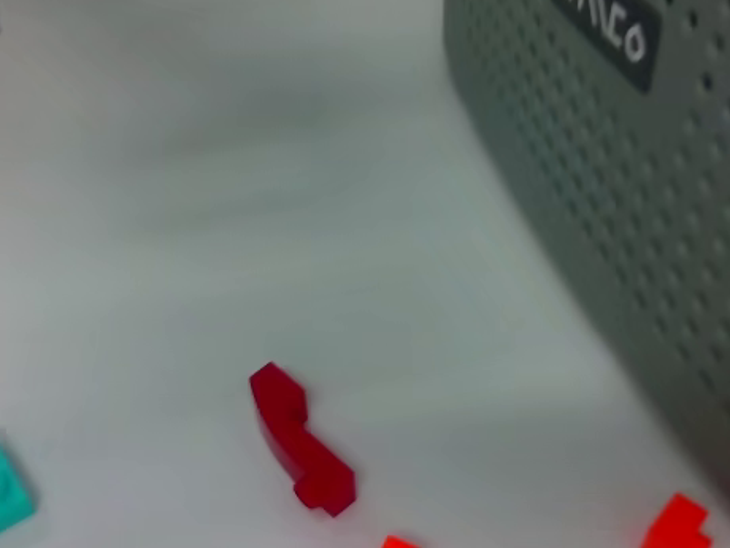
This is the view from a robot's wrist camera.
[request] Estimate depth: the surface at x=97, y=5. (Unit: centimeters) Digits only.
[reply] 46.0
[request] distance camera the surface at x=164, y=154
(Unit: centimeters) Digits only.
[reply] 38.1
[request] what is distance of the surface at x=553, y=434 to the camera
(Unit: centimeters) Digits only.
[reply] 28.4
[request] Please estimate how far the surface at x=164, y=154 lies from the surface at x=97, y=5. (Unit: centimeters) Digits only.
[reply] 12.3
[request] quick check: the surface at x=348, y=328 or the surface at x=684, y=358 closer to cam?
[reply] surface at x=684, y=358
